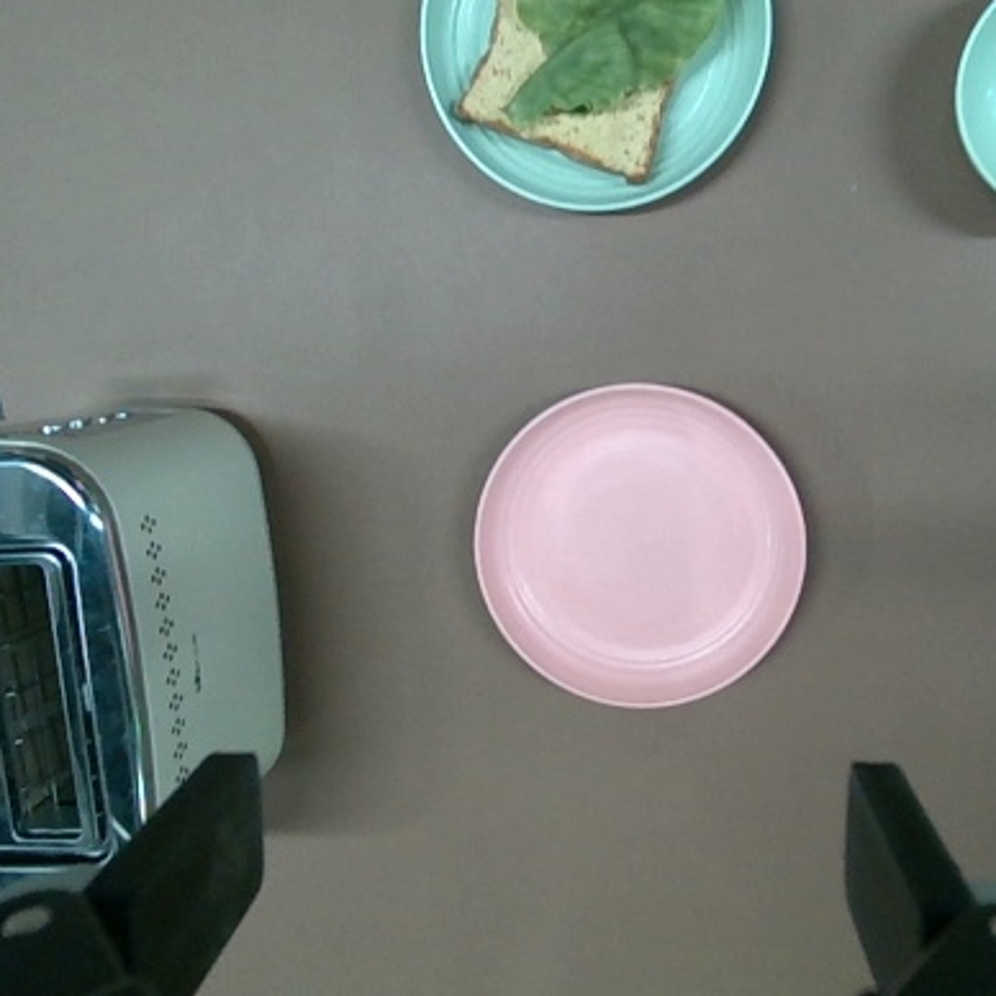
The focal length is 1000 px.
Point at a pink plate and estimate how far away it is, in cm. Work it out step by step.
Position in the image: (643, 524)
Opposite edges: (476, 546), (804, 546)
Span in the image = 804 - 476 = 328 px
Physical span ≈ 20.0 cm
Depth = focal length · physical span / span in the image = 1000 · 20.0 / 328 = 61.0 cm
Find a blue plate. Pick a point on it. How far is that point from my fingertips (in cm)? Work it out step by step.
Where the fingertips would meet: at (556, 816), depth ≈ 16.4 cm
Blue plate: at (717, 96), depth ≈ 57.0 cm
Forward = object depth - fingertip depth = 57.0 - 16.4 = 40.6 cm
Right of the fingertips ≈ 6.7 cm
Down from the fingertips ≈ -26.0 cm
Straight-line distance = √(forward² + right² + down²) = √(40.6² + 6.7² + (-26.0)²) = 48.7 cm
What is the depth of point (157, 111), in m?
0.608
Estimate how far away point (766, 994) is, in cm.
65.4
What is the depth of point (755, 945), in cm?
65.0
